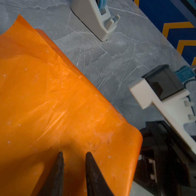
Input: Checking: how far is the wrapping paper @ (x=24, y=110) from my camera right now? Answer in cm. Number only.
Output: 8.4
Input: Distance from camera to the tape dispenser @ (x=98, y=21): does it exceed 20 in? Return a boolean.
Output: False
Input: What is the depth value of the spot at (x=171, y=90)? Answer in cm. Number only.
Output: 14.1
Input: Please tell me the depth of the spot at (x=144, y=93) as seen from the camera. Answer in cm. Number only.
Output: 14.5
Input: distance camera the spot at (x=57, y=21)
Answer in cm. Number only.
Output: 22.9
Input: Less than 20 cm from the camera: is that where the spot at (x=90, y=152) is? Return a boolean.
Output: True
